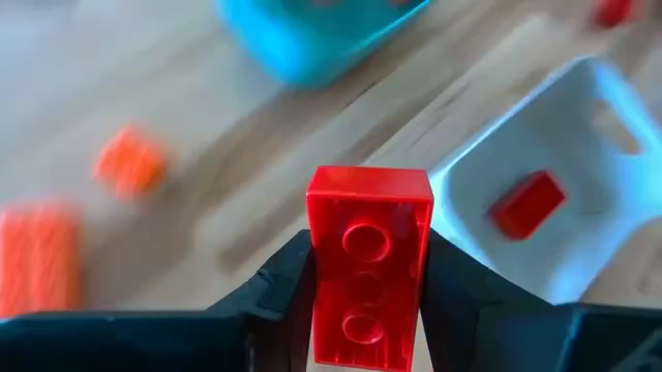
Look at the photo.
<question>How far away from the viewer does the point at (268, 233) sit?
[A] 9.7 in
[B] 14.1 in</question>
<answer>[A]</answer>
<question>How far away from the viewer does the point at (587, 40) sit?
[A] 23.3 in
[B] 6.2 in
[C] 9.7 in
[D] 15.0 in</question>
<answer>[D]</answer>
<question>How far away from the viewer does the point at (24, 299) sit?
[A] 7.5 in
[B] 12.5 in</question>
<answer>[A]</answer>
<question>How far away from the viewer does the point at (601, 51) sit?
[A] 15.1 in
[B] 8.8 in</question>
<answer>[A]</answer>
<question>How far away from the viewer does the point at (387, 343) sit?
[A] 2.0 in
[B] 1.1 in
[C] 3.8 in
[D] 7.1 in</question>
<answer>[C]</answer>
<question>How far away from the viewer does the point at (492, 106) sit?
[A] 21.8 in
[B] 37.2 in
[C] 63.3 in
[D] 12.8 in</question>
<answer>[D]</answer>
